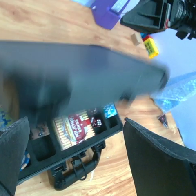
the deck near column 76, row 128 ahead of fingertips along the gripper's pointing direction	10.2cm
